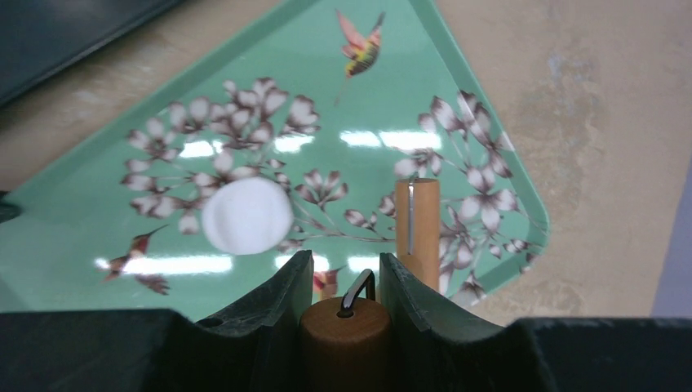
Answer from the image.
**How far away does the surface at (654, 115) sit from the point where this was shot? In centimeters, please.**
~31.9 cm

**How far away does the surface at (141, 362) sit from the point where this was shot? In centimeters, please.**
~3.4 cm

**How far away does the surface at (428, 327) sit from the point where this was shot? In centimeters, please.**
~7.1 cm

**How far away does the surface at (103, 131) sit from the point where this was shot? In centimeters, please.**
~28.7 cm

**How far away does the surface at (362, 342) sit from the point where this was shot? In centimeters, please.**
~9.6 cm

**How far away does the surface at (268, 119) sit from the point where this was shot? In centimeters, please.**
~29.9 cm

